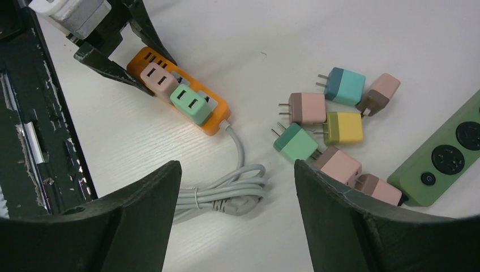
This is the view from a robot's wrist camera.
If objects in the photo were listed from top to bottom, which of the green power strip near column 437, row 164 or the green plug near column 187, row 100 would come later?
the green power strip

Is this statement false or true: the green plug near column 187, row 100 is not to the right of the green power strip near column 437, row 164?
true

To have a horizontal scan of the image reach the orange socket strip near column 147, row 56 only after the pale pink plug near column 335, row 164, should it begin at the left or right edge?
right

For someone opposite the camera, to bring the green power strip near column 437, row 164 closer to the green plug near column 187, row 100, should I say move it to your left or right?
right

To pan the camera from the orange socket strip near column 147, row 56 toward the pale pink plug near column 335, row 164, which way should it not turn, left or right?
left

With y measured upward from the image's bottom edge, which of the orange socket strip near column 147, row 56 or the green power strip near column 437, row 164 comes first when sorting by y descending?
the orange socket strip

